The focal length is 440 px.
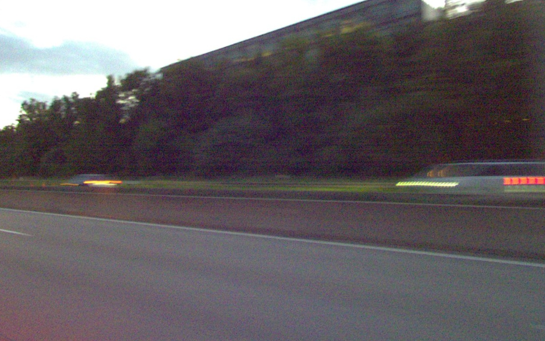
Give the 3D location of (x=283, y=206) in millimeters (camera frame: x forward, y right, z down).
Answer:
(11280, 255, 901)

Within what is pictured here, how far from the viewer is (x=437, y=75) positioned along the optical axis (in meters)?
36.3

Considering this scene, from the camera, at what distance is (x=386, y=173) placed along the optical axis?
118 ft

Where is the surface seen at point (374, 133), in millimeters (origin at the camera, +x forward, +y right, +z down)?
(36814, 8198, -2914)

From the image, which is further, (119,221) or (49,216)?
(49,216)

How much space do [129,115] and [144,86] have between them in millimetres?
5681

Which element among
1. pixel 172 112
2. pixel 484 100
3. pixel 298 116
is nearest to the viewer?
pixel 484 100

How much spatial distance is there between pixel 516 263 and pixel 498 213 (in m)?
1.19

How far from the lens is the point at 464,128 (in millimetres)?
37881

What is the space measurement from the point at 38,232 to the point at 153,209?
3691 millimetres

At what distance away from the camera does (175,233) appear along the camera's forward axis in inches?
441

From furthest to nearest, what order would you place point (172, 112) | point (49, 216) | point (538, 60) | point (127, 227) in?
point (172, 112) → point (538, 60) → point (49, 216) → point (127, 227)

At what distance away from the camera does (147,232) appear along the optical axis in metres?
11.4

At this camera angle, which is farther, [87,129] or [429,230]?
[87,129]

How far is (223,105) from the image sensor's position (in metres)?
54.0

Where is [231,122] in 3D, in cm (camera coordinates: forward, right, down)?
(4861, -464, -518)

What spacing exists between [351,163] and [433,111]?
7.87 meters

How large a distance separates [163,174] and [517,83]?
122 feet

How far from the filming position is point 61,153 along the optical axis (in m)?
72.3

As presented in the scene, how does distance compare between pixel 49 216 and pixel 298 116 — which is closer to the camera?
pixel 49 216

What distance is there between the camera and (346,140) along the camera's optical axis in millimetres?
38258

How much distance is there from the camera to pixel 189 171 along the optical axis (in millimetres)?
51612

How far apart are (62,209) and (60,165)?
2331 inches
